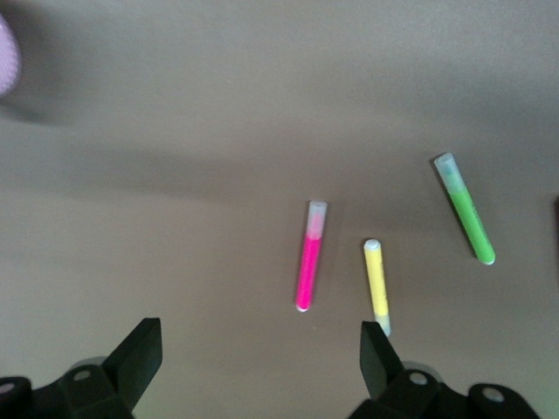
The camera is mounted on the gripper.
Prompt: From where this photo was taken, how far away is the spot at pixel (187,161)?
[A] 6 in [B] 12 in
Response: B

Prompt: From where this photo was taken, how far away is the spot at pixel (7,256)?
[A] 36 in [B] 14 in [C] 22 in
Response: B

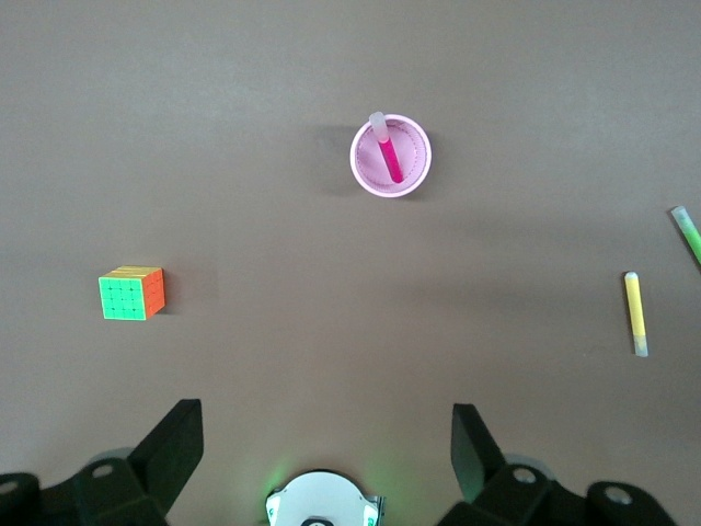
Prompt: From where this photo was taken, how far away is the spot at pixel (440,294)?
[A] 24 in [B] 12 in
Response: A

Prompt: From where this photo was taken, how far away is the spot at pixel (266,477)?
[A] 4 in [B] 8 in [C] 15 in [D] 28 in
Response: D

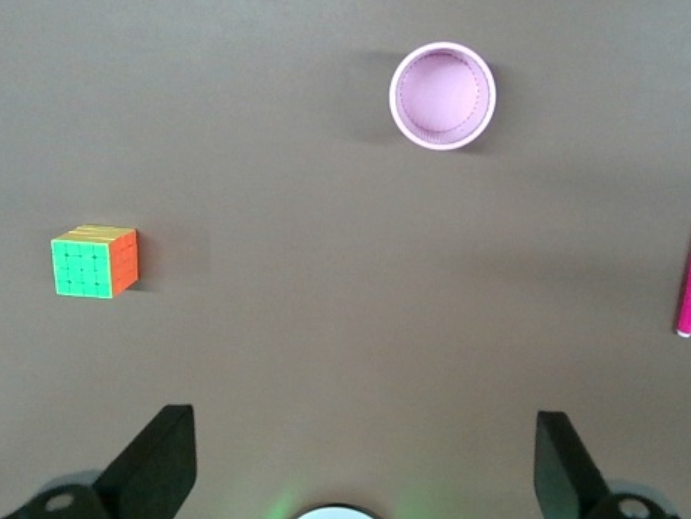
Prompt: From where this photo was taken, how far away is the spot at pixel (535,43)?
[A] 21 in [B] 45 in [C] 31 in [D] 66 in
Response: A

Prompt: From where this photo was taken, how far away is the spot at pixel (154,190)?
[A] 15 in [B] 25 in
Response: B

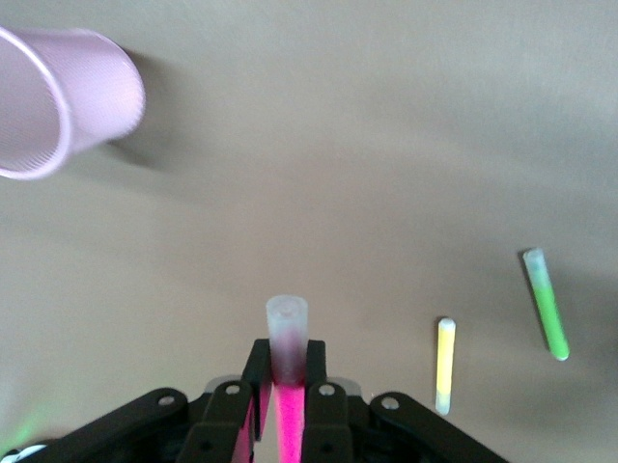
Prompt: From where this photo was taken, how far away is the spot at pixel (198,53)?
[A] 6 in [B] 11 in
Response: B

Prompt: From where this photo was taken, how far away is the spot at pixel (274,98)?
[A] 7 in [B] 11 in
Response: B

